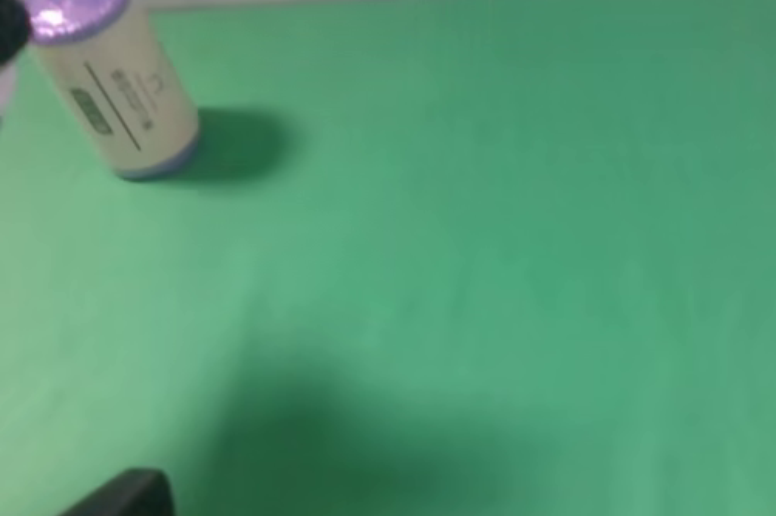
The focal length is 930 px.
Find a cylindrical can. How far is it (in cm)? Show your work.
Pixel: (101, 54)
Endpoints: (65, 97), (159, 43)
Apparent span = √((159 − 65)² + (97 − 43)²) = 108 px
Physical span ≈ 5.9 cm
Depth = focal length × physical span ÷ apparent span = 930 × 5.9 ÷ 108 = 50.8 cm
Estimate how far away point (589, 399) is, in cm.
44.3
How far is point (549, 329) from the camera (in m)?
0.471
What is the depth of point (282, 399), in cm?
46.6
